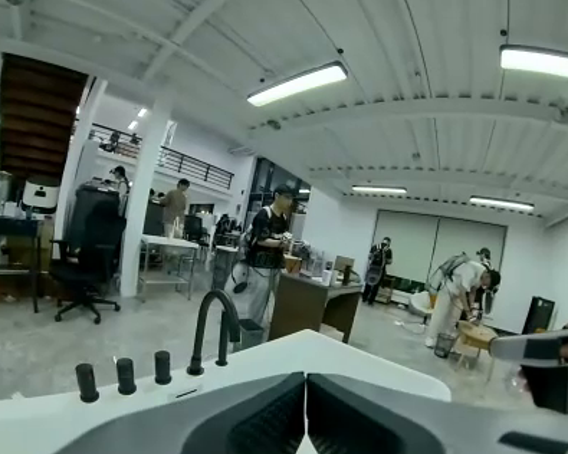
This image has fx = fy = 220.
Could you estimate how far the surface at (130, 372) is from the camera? 409 mm
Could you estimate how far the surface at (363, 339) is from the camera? 2500 mm
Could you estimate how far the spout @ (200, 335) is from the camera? 569 mm
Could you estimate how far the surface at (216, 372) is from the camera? 583 mm
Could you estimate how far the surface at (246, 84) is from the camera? 2671 mm
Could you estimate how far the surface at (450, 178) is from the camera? 3332 mm
